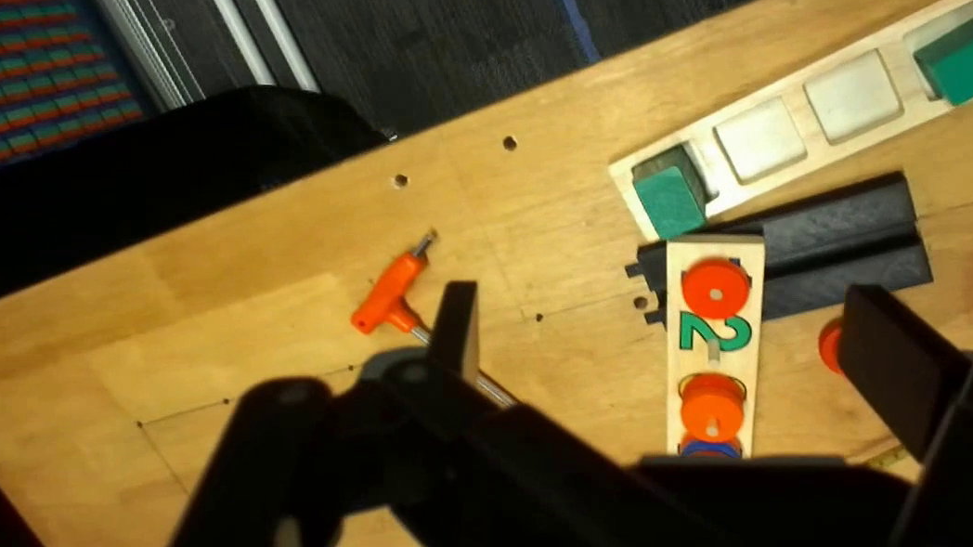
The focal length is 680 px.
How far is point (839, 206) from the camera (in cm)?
37.4
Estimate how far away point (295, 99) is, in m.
1.351
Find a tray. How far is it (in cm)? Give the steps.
Location: (759, 140)
Edges: (807, 66), (850, 155)
Size in the image = √((850 − 807)² + (155 − 66)²) = 99 px
Physical size ≈ 5.3 cm
Depth = focal length × physical size ÷ size in the image = 680 × 5.3 ÷ 99 = 36.4 cm
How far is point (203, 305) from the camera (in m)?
0.529
